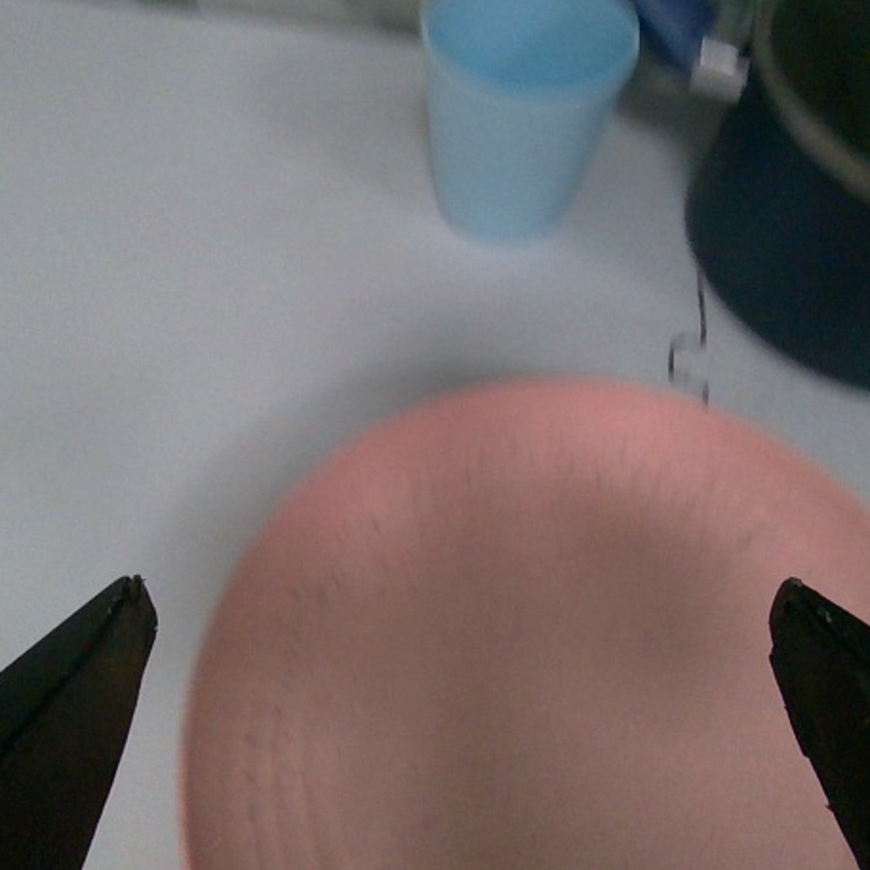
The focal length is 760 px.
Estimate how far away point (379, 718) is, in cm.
23.0
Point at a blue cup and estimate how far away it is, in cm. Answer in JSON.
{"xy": [532, 42], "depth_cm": 29.7}
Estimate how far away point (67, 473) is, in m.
0.28
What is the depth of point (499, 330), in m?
0.31
